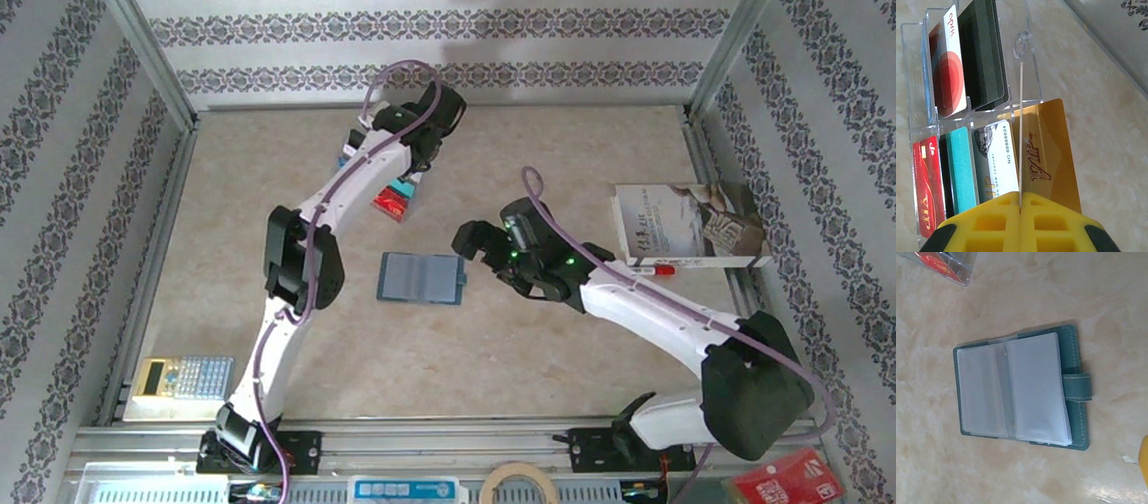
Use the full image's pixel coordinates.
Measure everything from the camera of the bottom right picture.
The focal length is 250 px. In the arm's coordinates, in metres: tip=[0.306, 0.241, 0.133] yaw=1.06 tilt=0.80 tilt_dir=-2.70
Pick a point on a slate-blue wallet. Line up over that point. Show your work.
Slate-blue wallet: pixel (1022, 387)
Spot straight below the gripper: (1122, 398)
Gap right in the image ≈ -0.085 m
Gap up in the image ≈ 0.002 m
Image right, in the arm's axes = (cos(yaw), sin(yaw)) = (cos(1.06), sin(1.06)) = (0.489, 0.872)
Image up, in the arm's axes = (-sin(yaw), cos(yaw)) = (-0.872, 0.489)
Move = gap right * image right + gap up * image up = -0.085 * (0.489, 0.872) + 0.002 * (-0.872, 0.489) = (-0.043, -0.073) m
Goal = tip + move = (0.306, 0.241) + (-0.043, -0.073) = (0.263, 0.168) m
Length of the move = sqrt((-0.043)^2 + (-0.073)^2) = 0.085 m
Lined up before moving (within 0.02 m)? 0.085 >= 0.02, so no
